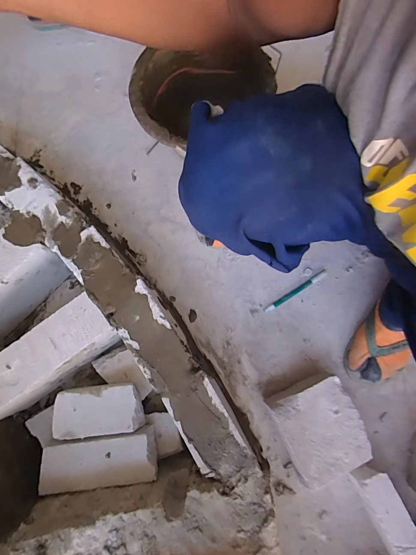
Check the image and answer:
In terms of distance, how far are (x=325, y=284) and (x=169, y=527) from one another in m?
0.487

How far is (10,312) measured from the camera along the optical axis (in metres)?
0.600

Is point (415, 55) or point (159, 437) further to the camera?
point (159, 437)

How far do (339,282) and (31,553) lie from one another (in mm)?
653

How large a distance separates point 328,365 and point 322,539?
0.296m

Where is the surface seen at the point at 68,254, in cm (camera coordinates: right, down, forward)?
(-22.8, -3.8, 52.0)

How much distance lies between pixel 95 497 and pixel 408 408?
1.852 feet

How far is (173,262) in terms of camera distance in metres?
0.675

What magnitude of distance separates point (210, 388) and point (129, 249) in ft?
1.160

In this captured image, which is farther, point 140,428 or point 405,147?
point 140,428

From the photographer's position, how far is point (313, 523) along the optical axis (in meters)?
0.567

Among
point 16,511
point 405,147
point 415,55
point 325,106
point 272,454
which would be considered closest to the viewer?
point 415,55

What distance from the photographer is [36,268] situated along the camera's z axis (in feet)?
1.857

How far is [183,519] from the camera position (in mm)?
429

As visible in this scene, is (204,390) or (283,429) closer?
(204,390)

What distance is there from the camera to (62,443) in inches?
20.32

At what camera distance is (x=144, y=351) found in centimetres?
48.6

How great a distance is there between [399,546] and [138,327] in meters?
0.524

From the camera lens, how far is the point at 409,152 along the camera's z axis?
24.5 centimetres

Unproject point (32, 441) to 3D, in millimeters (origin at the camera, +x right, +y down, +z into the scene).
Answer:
(-318, 297, 575)

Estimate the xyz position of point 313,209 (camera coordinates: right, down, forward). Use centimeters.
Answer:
(8.3, -5.3, 25.1)

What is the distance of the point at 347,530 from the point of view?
0.557 meters

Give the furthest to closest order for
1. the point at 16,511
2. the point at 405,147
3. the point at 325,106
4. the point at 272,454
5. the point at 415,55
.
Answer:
the point at 272,454
the point at 16,511
the point at 325,106
the point at 405,147
the point at 415,55
